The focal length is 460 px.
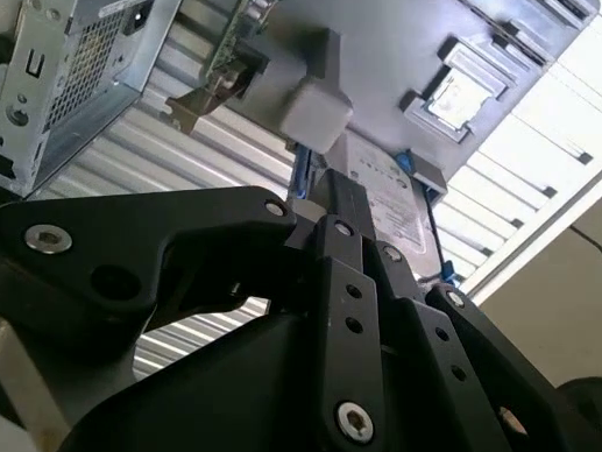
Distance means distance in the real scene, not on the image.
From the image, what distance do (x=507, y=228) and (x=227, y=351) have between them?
399 mm

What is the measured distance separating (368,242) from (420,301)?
0.077 ft

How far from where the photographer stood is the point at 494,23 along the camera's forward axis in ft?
0.995

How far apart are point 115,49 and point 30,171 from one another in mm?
112

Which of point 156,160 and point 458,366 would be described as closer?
point 458,366

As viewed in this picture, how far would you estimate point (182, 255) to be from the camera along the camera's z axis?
90 millimetres

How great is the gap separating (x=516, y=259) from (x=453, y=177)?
0.116 meters

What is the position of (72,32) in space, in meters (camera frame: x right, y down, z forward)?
(-0.088, -0.075, 0.178)

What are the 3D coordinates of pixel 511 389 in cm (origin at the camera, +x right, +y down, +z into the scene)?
(4.4, 3.4, 9.4)

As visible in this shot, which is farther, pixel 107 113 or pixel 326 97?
pixel 107 113

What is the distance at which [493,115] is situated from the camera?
34.5cm

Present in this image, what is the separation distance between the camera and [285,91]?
34.9 centimetres

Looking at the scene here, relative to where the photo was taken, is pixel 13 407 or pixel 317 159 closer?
pixel 13 407

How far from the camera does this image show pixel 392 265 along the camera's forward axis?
0.390 feet

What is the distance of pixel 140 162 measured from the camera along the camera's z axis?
1.320ft

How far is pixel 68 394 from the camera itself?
0.065 meters

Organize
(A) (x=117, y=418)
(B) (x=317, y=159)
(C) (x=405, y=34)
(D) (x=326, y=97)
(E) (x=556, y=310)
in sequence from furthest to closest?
(E) (x=556, y=310), (C) (x=405, y=34), (B) (x=317, y=159), (D) (x=326, y=97), (A) (x=117, y=418)

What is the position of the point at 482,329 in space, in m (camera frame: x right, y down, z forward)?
(0.042, 0.024, 0.106)

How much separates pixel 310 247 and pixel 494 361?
0.048 meters

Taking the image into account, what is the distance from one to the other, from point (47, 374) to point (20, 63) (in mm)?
163

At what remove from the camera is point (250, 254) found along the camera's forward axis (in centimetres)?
10.6

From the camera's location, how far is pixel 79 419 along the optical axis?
0.206 feet

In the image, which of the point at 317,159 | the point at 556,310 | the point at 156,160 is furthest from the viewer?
the point at 556,310
